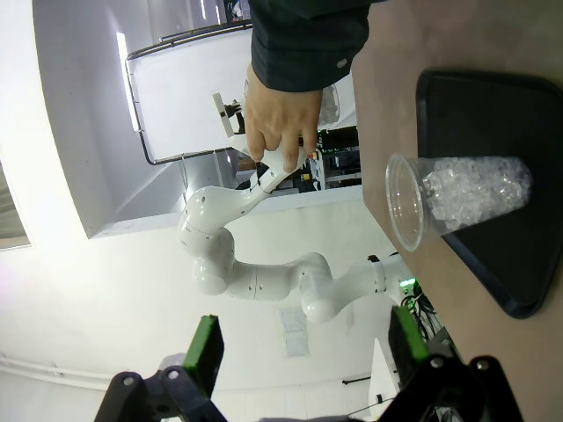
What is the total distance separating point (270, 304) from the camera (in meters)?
2.332

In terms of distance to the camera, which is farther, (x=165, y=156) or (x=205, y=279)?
(x=165, y=156)

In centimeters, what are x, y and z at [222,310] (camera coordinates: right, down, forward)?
(-46.2, 70.2, 233.8)

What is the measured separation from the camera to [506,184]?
0.808 feet

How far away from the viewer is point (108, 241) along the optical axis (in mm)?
2085

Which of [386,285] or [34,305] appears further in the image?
[34,305]

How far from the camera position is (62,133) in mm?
1867

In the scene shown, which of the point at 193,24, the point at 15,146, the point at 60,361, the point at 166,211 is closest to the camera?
the point at 15,146

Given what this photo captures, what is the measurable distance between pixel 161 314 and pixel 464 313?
2378mm

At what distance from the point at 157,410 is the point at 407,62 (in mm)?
595

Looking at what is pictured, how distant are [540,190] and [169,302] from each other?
8.052 feet

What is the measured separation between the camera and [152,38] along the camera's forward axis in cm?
356.1

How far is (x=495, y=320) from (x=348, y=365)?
2657mm

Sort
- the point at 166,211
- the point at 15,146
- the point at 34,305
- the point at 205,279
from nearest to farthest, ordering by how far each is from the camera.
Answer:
the point at 205,279
the point at 15,146
the point at 34,305
the point at 166,211

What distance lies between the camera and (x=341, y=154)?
319.8 centimetres

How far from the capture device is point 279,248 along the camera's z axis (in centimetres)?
201.5

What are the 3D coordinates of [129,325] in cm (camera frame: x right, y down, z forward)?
(-131.8, 91.3, 239.3)

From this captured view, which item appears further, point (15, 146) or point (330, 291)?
point (15, 146)

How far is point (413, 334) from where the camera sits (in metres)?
0.108

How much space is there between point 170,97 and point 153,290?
152.0cm

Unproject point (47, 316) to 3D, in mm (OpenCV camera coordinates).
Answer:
(-2312, 953, 2378)

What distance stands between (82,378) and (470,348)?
12.397 ft

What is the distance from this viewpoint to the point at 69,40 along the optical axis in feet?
6.087
